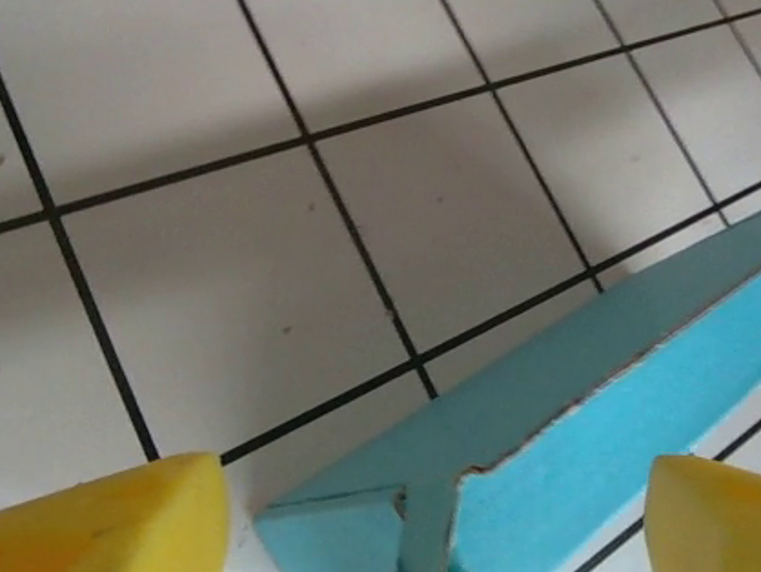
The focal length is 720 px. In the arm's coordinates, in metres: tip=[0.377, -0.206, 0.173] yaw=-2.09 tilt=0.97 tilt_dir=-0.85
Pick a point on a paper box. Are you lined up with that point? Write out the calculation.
Paper box: at (450, 514)
Spot straight below the gripper: (214, 531)
Offset right in the picture ≈ 0.012 m
Offset up in the picture ≈ -0.002 m
Picture right, in the arm's axes = (cos(yaw), sin(yaw)) = (cos(-2.09), sin(-2.09)) = (-0.496, -0.868)
Picture up, in the arm's axes = (-sin(yaw), cos(yaw)) = (0.868, -0.496)
Move = offset right · picture right + offset up · picture up = 0.012 · (-0.496, -0.868) + (-0.002) · (0.868, -0.496) = (-0.008, -0.009) m
New position = tip + move = (0.377, -0.206) + (-0.008, -0.009) = (0.369, -0.215) m
Distance to move = √((-0.008)² + (-0.009)²) = 0.012 m
Lined up (within 0.02 m)? 0.012 < 0.02, so yes
